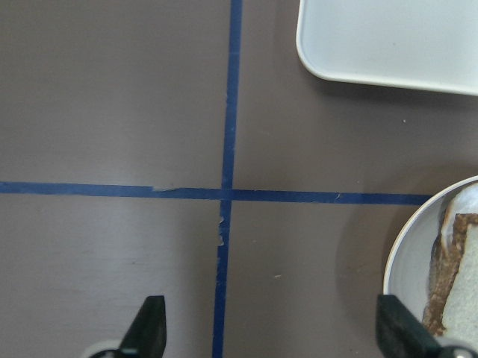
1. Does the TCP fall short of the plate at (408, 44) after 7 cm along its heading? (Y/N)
Y.
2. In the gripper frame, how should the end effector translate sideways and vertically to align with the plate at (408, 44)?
Move the gripper 5.1 in right and 6.2 in up.
